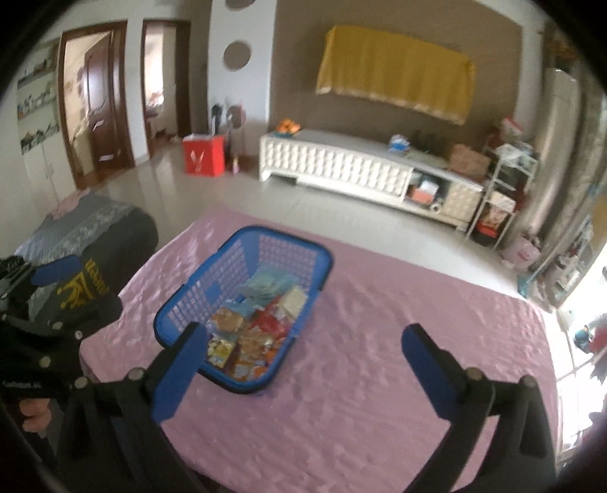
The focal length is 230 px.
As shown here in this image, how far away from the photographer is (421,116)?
1.371m

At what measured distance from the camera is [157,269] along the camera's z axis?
46.5cm

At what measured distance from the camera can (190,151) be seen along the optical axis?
1726mm

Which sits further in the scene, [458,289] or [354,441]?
[458,289]

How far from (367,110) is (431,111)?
502mm

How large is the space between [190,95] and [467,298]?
3807 millimetres

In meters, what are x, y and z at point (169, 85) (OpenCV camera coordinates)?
(-2.087, -2.675, 2.392)

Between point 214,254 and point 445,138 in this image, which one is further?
point 445,138

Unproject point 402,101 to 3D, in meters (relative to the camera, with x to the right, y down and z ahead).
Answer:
(0.714, -1.141, 1.301)

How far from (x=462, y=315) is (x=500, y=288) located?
1.167 m

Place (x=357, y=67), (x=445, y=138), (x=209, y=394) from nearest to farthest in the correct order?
1. (x=209, y=394)
2. (x=357, y=67)
3. (x=445, y=138)

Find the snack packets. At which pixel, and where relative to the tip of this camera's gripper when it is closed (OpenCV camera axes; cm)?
(258, 323), offset (-7.5, 6.9, 23.0)

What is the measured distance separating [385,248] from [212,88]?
2.100 m

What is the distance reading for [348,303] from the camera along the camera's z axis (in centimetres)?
44.7

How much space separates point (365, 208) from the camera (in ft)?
5.311

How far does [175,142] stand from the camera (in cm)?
289.8

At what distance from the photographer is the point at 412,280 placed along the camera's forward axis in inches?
19.94

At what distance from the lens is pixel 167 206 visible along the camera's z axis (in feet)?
5.006
